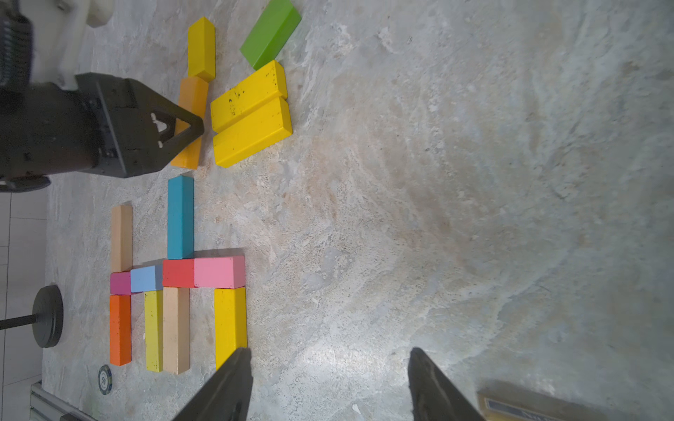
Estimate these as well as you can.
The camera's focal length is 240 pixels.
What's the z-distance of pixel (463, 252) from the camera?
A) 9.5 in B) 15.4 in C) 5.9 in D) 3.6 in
C)
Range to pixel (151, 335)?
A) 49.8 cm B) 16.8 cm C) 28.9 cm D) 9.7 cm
C)
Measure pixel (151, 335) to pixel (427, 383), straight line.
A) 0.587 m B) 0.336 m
B)
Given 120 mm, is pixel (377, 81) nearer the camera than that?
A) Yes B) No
B)
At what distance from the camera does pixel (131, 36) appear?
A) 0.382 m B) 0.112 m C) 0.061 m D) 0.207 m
A)
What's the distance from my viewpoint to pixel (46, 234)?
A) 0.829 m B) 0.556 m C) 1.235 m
B)
